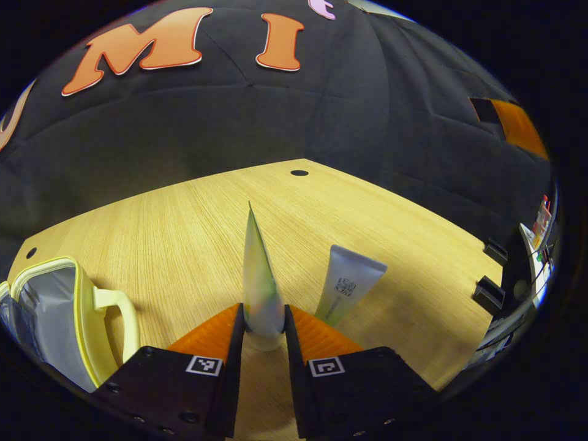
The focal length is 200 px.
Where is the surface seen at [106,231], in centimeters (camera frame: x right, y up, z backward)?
(-40.5, -2.5, -28.0)

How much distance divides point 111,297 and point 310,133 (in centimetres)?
77.3

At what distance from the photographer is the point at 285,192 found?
1.559ft

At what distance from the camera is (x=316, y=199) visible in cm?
45.1

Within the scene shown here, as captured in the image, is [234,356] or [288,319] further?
[288,319]

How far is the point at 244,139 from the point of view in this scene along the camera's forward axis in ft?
1.829

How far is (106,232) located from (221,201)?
0.939 feet

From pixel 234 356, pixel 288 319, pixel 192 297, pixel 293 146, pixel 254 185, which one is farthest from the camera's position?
pixel 293 146

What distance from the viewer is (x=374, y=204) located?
1.499ft

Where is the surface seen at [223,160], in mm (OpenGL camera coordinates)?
(-215, 216, -560)

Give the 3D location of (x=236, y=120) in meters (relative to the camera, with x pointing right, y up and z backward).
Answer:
(-0.158, 0.339, -0.492)

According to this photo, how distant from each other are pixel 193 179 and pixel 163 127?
211 mm

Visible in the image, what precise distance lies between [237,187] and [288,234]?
9.49 inches

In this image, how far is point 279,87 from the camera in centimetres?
49.7

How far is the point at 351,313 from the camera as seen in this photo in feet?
0.666

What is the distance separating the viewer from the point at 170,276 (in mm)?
224

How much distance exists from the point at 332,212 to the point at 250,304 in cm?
31.7

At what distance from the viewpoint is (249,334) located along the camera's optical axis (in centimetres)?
11.9

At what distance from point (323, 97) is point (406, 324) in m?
0.776

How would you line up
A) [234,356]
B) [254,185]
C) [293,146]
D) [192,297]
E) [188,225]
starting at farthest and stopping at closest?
[293,146] → [254,185] → [188,225] → [192,297] → [234,356]

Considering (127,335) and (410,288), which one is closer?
(127,335)

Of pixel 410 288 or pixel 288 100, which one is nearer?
pixel 410 288

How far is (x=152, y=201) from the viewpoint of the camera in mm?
400
